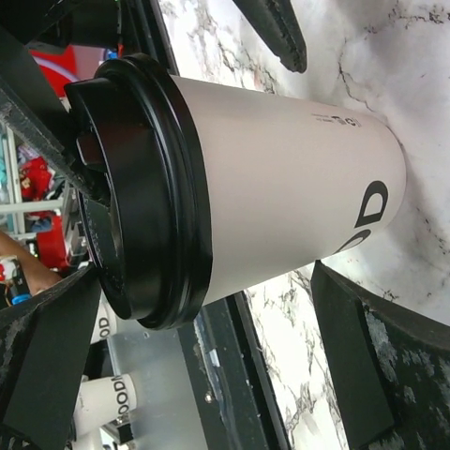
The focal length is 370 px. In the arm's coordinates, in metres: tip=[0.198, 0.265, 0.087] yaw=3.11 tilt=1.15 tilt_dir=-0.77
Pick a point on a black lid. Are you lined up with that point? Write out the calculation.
Black lid: pixel (149, 243)
Spot straight below the gripper: (206, 275)
Gap right in the image ≈ 0.034 m (measured parallel to the ground, though from here the point appears left of the landing spot)
Gap up in the image ≈ 0.026 m
Image right, in the arm's axes = (cos(yaw), sin(yaw)) = (cos(3.11), sin(3.11)) = (-1.000, 0.032)
Image up, in the arm's axes = (-sin(yaw), cos(yaw)) = (-0.032, -1.000)
Move = gap right · image right + gap up · image up = 0.034 · (-1.000, 0.032) + 0.026 · (-0.032, -1.000) = (-0.035, -0.025) m
New position = tip + move = (0.198, 0.265) + (-0.035, -0.025) = (0.163, 0.240) m
Length of the move = √((-0.035)² + (-0.025)²) = 0.043 m
Lined up (within 0.02 m)? 0.043 ≥ 0.02, so no
